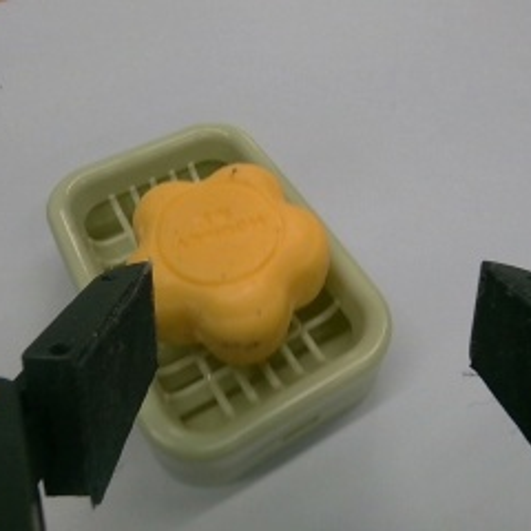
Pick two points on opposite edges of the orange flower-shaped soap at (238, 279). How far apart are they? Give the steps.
Real size ≈ 6.0 cm
Endpoints: (205, 179), (265, 360)
Apparent size = √((265 − 205)² + (360 − 179)²) = 191 px
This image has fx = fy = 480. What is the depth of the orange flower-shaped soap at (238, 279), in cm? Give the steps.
Depth = focal length × real size / apparent size = 480 × 6.0 / 191 = 15.1 cm
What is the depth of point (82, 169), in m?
0.18
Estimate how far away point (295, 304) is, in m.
0.15
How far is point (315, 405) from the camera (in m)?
0.14
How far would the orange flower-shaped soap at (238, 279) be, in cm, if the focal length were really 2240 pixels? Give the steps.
Depth = focal length × real size / apparent size = 2240 × 6.0 / 191 = 70.4 cm
